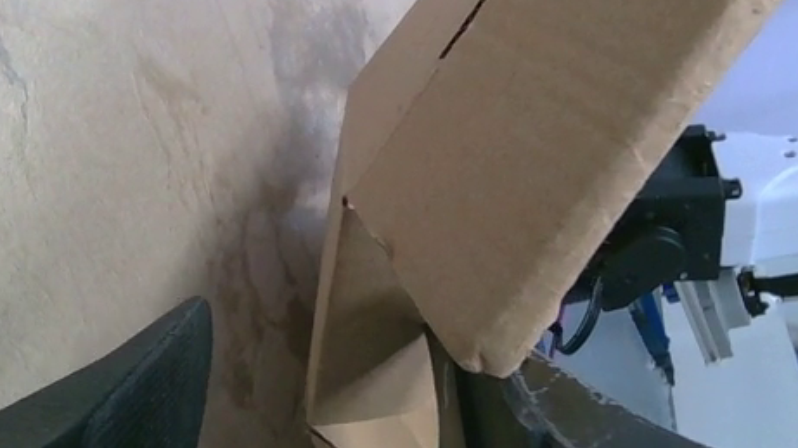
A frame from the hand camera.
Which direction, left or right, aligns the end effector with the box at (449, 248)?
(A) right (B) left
A
